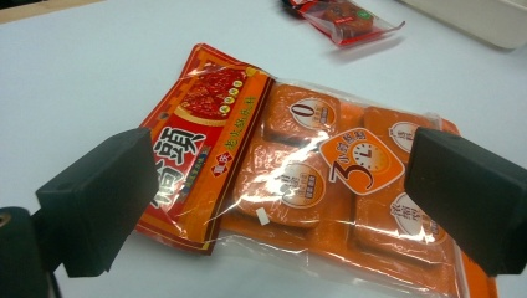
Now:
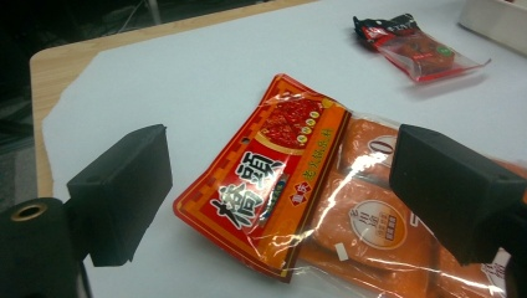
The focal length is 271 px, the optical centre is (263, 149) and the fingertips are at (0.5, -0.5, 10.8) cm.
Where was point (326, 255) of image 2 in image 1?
[249, 222]
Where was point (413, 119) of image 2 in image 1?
[336, 83]
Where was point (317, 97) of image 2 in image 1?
[241, 66]
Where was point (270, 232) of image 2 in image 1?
[190, 207]
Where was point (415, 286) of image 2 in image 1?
[336, 238]
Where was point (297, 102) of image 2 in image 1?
[220, 72]
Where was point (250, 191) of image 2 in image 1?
[169, 167]
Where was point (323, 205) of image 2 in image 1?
[245, 173]
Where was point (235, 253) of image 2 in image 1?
[151, 233]
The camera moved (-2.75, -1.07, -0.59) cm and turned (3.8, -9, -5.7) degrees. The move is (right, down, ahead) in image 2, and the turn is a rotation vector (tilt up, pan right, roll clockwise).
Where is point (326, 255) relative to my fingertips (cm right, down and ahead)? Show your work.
Match in image 1: (249, 222)
Lens distortion: small
With the camera's turn undone = (249, 222) rotated by (-3.8, 9, 5.7) degrees = (283, 242)
Disparity in x = 283 - 326 = -43 px
Pixels from centre = 283 - 263 = 20 px
Depth = (focal length * move right - pixels from centre * move ahead) / disparity = (271 * (-2.75) - 20 * (-0.59)) / (-43) = (-745.25 - (-11.8)) / (-43) = -733.45 / (-43) = 17.1 cm
Right of the camera = (x - centre x) * depth / focal length = (326 - 263) * 17.1 / 271 = 4.0 cm
Down from the camera = (y - centre y) * depth / focal length = (255 - 149) * 17.1 / 271 = 6.7 cm
Offset = (right, down, depth) - fingertips = (4.0, 6.7, 17.1) - (0.5, -0.5, 10.8) = (3.5, 7.2, 6.3) cm
Would closing now pinch that exact spot? no
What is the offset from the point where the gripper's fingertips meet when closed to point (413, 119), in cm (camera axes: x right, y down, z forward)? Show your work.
Match in image 1: (336, 83)
Lens distortion: small
With the camera's turn undone = (336, 83) rotated by (-3.8, 9, 5.7) degrees = (388, 109)
Disparity in x = 388 - 413 = -25 px
Pixels from centre = 388 - 263 = 125 px
Depth = (focal length * move right - pixels from centre * move ahead) / disparity = (271 * (-2.75) - 125 * (-0.59)) / (-25) = (-745.25 - (-73.75)) / (-25) = -671.5 / (-25) = 26.9 cm
Right of the camera = (x - centre x) * depth / focal length = (413 - 263) * 26.9 / 271 = 14.9 cm
Down from the camera = (y - centre y) * depth / focal length = (119 - 149) * 26.9 / 271 = -3.0 cm
Offset = (right, down, depth) - fingertips = (14.9, -3.0, 26.9) - (0.5, -0.5, 10.8) = (14.4, -2.5, 16.1) cm
Would closing now pinch that exact spot? no
